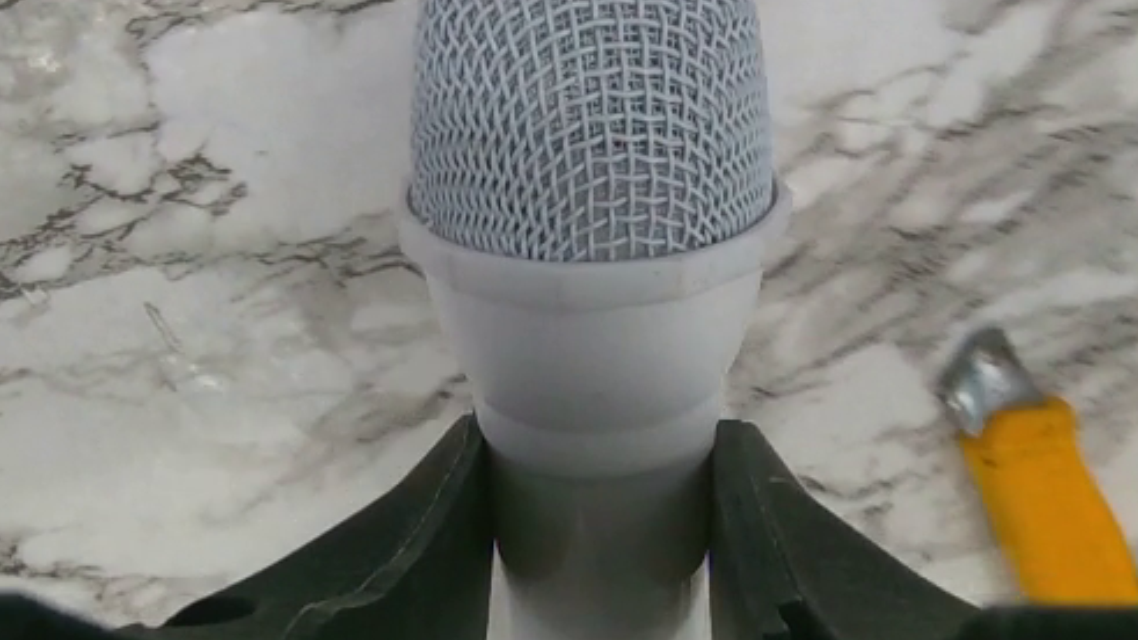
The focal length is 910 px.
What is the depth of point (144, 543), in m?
0.19
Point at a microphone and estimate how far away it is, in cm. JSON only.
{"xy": [594, 202], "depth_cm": 9.6}
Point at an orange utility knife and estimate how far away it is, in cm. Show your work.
Position in the image: (1058, 532)
Edge pixels: (983, 498), (1082, 457)
Apparent size = √((1082 − 983)² + (498 − 457)²) = 107 px
True size ≈ 2.5 cm
Distance = focal length × true size / apparent size = 910 × 2.5 / 107 = 21.3 cm
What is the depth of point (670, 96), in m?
0.10
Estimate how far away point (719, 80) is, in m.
0.10
